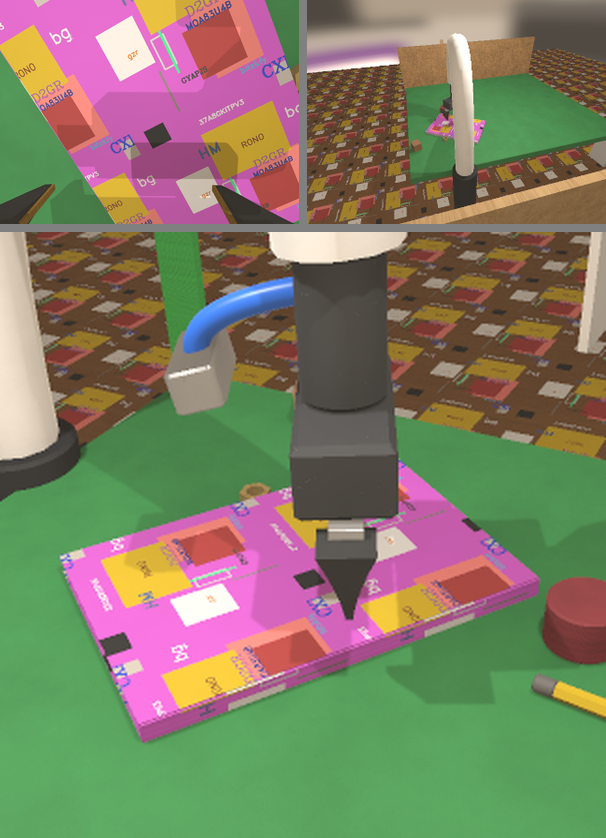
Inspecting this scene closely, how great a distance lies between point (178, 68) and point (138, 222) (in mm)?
128

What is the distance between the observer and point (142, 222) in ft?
0.495

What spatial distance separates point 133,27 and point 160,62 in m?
0.028

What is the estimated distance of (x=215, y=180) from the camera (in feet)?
0.469

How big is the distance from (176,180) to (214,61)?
0.306ft

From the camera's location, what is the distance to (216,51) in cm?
12.3

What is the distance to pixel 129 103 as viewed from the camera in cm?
13.1

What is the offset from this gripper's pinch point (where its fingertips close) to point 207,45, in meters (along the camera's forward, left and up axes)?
(0.007, -0.049, 0.092)

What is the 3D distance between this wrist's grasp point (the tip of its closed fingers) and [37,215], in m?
0.113

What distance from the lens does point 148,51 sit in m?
0.123

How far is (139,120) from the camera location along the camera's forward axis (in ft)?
0.437

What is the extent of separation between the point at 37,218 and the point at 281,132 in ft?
0.711

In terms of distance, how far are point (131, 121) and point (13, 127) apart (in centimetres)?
9.8

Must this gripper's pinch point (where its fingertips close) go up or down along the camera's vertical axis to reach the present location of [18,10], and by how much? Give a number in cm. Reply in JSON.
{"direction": "up", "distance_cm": 11.3}

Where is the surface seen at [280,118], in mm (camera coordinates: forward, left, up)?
(133, -95, -5)

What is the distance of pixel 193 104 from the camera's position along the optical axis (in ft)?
0.429

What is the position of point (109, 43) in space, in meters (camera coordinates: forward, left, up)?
(0.122, 0.027, 0.046)

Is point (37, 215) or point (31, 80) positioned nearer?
point (31, 80)

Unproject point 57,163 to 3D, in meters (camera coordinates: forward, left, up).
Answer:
(0.154, 0.078, -0.044)

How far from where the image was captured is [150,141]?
0.136 metres

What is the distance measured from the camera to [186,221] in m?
0.151

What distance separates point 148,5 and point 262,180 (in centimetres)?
15.3

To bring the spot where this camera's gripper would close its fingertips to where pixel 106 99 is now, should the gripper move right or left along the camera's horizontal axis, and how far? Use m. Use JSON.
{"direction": "left", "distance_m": 0.021}

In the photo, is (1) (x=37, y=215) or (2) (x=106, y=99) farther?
(1) (x=37, y=215)
